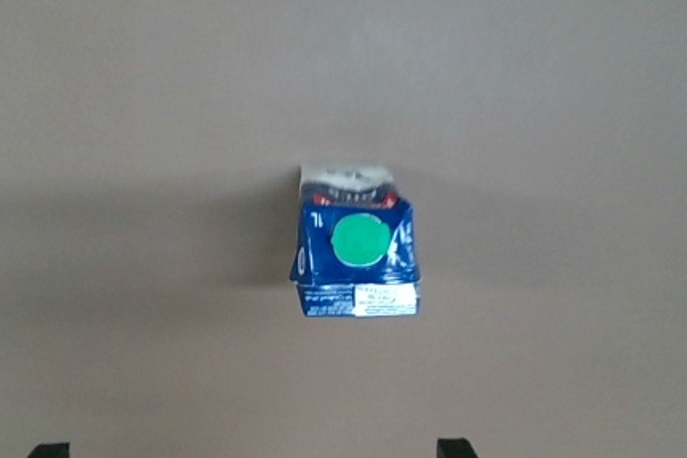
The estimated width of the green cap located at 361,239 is 0.036 m.
